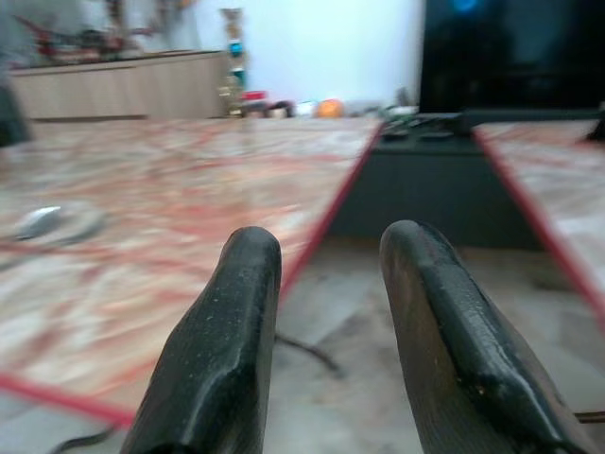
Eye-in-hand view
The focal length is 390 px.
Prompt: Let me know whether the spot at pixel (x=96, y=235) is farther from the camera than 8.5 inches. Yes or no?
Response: yes

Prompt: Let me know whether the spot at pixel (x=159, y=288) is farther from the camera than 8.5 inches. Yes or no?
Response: yes

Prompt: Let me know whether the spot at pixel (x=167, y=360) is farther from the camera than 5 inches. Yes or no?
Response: no

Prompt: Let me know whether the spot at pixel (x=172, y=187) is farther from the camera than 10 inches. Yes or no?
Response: yes

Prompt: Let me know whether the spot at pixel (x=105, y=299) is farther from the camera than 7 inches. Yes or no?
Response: yes

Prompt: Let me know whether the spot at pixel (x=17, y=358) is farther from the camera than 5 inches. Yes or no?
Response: yes

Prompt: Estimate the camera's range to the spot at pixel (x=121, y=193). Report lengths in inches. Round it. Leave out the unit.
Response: 22

